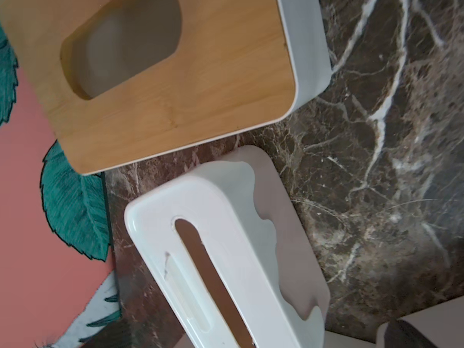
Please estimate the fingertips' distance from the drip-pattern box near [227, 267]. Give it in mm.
106 mm
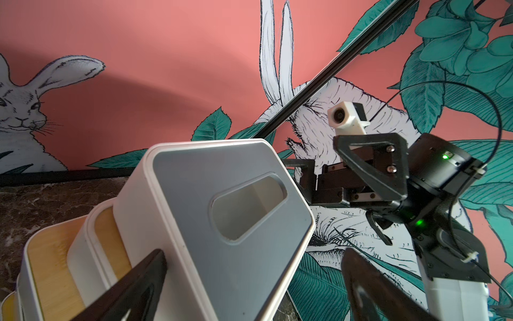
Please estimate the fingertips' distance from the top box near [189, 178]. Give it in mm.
59 mm
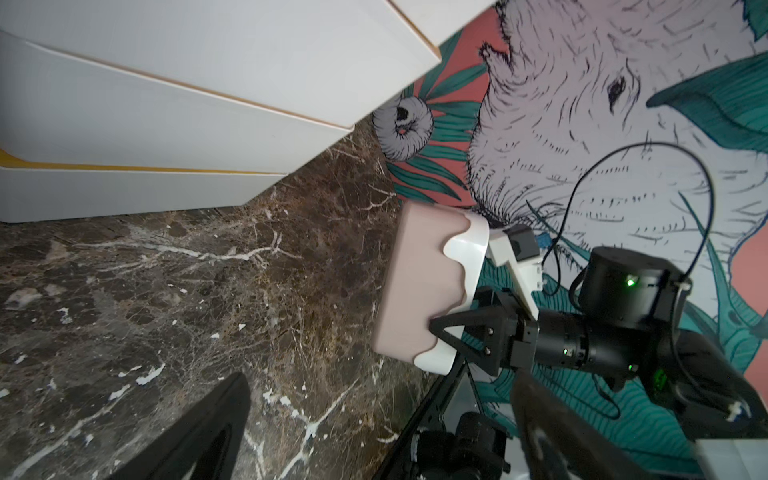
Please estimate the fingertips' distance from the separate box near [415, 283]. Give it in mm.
202 mm
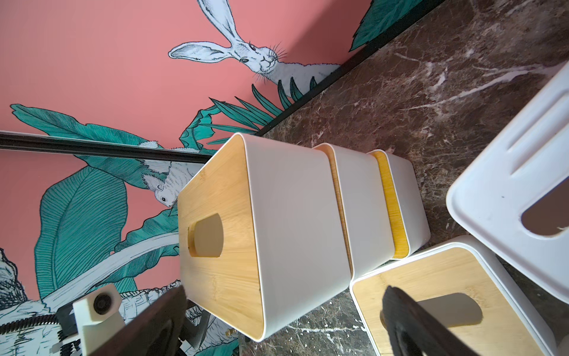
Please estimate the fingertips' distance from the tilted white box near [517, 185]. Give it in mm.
224 mm
